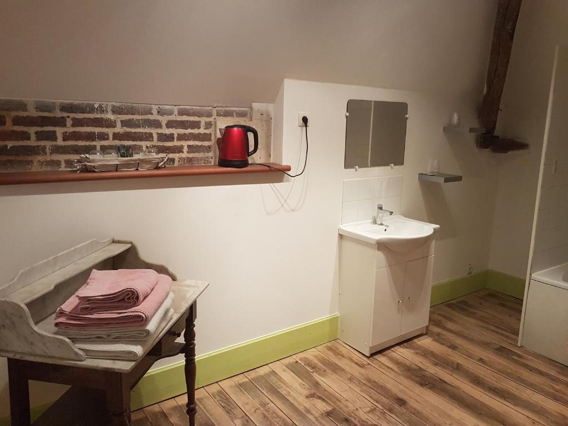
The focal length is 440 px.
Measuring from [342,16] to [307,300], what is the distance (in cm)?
172

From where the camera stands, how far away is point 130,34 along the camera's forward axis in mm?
1884

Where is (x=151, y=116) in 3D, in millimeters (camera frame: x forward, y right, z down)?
(2230, -670, -487)

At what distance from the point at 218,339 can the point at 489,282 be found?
2740 millimetres

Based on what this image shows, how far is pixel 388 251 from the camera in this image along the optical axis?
2.74m

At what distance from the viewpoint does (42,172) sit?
6.50ft

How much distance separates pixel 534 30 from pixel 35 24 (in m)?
3.42

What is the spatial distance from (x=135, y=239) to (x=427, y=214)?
230 centimetres

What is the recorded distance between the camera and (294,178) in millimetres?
2686

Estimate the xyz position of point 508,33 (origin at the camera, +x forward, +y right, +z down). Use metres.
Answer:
(3.19, 1.63, -1.30)

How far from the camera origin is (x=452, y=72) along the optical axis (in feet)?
10.7

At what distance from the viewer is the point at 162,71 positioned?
209 cm

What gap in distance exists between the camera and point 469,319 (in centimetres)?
342

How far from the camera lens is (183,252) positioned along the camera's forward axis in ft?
7.65

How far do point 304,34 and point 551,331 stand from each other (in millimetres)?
2425

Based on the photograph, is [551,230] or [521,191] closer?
[551,230]

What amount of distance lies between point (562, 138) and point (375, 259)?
155cm

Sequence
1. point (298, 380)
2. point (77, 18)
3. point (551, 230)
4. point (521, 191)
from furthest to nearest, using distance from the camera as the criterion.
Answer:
point (521, 191) → point (551, 230) → point (298, 380) → point (77, 18)

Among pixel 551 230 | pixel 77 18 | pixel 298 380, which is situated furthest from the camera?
pixel 551 230

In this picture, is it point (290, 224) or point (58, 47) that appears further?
point (290, 224)

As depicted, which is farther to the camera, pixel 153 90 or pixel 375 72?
pixel 375 72

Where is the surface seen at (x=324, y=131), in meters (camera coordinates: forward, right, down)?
(2.77, 0.26, -0.51)

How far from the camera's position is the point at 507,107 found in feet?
12.3
